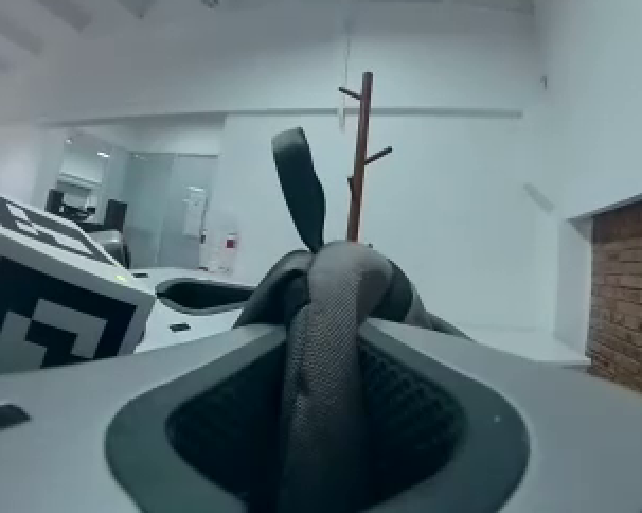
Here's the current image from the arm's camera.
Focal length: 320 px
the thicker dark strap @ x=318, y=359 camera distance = 0.1 meters
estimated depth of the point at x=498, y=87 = 1.8 meters
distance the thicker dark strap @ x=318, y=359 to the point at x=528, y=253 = 2.2 meters
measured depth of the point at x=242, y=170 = 2.4 meters
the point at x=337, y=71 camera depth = 2.2 meters
